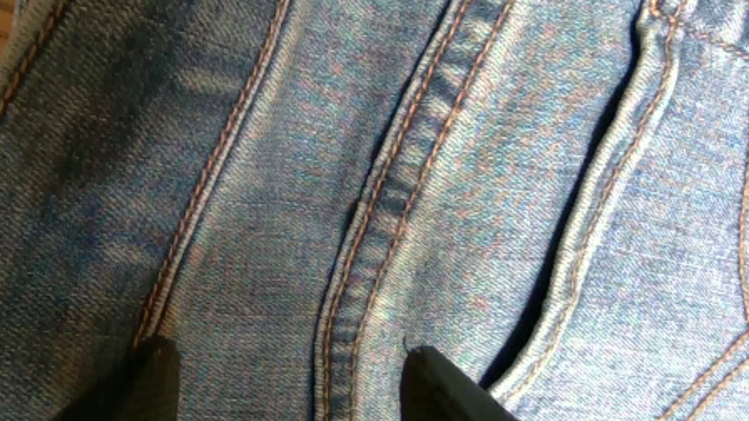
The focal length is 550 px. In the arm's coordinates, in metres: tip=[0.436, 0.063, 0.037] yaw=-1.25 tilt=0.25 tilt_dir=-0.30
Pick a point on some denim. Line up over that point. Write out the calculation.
Denim: at (398, 111)
Going straight down, the gripper lands at: (275, 302)
Offset right in the picture: about 0.027 m
Offset up in the picture: about 0.041 m
Picture right, in the arm's axes = (cos(yaw), sin(yaw)) = (cos(-1.25), sin(-1.25)) = (0.315, -0.949)
Picture up, in the arm's axes = (-sin(yaw), cos(yaw)) = (0.949, 0.315)
Move = offset right * picture right + offset up * picture up = 0.027 * (0.315, -0.949) + 0.041 * (0.949, 0.315) = (0.047, -0.013) m
Target = tip + move = (0.436, 0.063) + (0.047, -0.013) = (0.483, 0.050) m
Distance to move = sqrt(0.047^2 + (-0.013)^2) = 0.049 m
Already lined up (within 0.02 m)? 0.049 >= 0.02, so no
